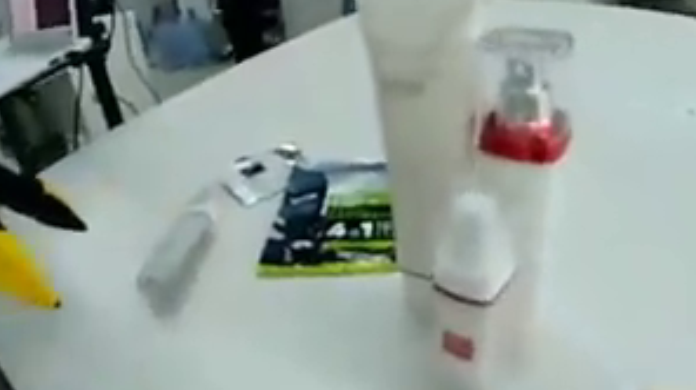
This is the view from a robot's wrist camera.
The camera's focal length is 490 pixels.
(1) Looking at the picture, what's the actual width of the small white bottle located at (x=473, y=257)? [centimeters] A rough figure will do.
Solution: Approximately 3 cm
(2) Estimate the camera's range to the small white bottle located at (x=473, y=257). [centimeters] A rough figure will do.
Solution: Approximately 18 cm
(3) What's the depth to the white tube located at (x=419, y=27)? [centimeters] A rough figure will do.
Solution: Approximately 20 cm
